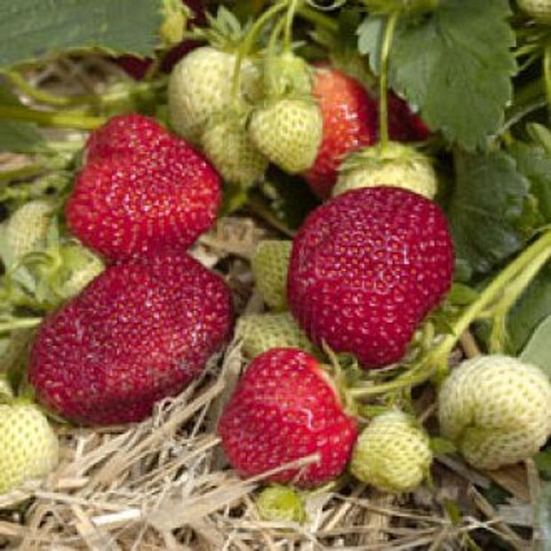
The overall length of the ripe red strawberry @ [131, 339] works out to 51mm.
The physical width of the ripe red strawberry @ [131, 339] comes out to 32mm.
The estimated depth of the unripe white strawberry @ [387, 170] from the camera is 520mm.
